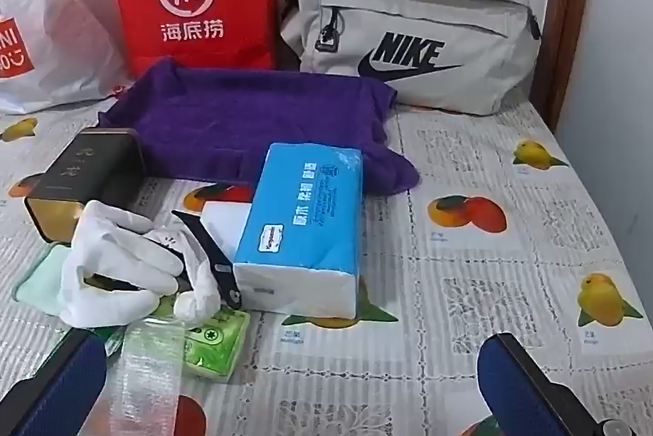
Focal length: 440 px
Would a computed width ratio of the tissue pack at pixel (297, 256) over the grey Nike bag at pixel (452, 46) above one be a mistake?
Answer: yes
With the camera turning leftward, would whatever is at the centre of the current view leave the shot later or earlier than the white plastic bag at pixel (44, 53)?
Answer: earlier
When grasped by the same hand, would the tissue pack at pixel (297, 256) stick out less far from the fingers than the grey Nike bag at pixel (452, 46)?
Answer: yes
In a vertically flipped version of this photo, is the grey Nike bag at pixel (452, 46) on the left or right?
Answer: right
